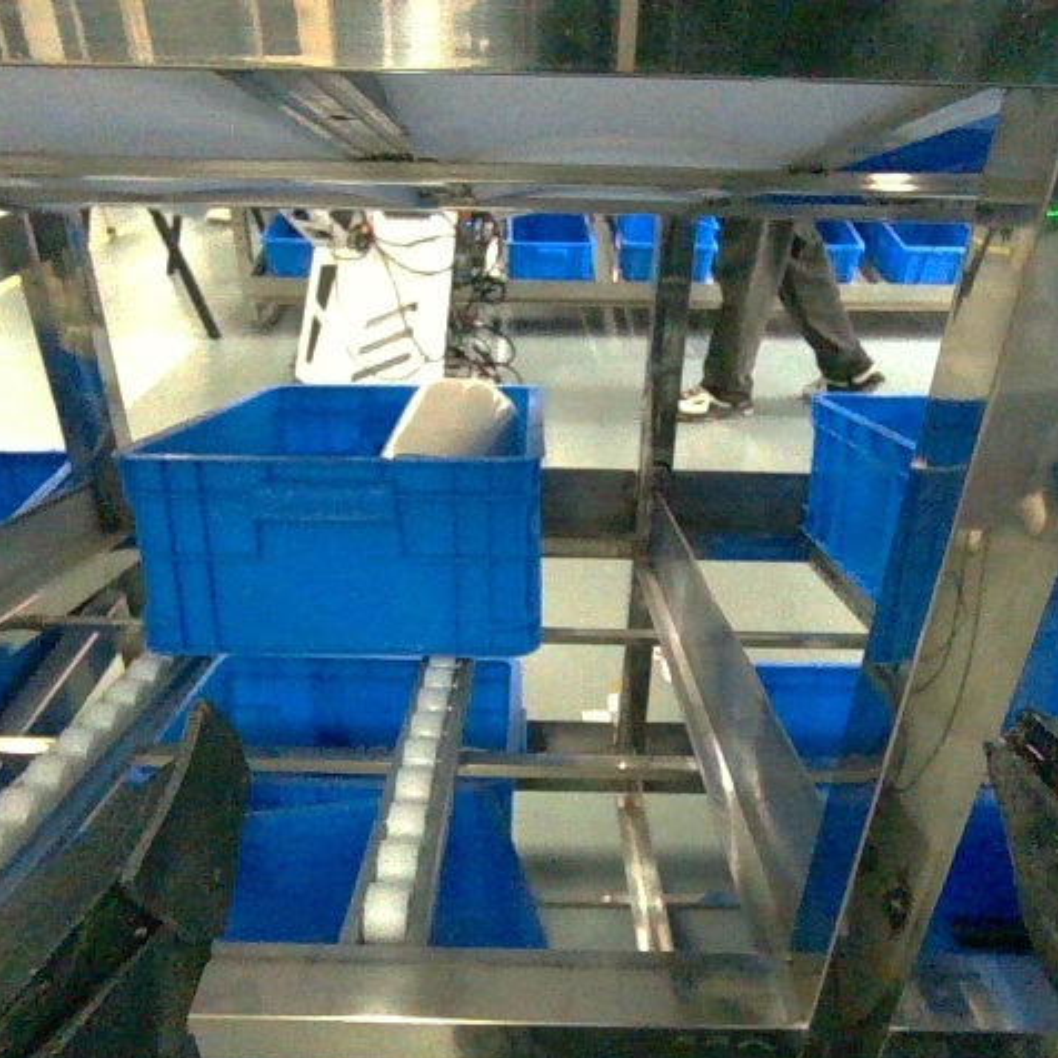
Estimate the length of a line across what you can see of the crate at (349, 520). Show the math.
Real size ≈ 30.1 cm
Edges: (136, 518), (538, 522)
Size in the image = √((538 − 136)² + (522 − 518)²) = 402 px
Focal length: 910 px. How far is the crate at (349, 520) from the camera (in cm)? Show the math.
Depth = focal length × real size / size in the image = 910 × 30.1 / 402 = 68.1 cm
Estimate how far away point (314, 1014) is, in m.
0.408
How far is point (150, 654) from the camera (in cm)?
71.1
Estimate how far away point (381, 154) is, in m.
0.448
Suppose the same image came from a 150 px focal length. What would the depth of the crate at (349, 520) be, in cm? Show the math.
Depth = focal length × real size / size in the image = 150 × 30.1 / 402 = 11.2 cm
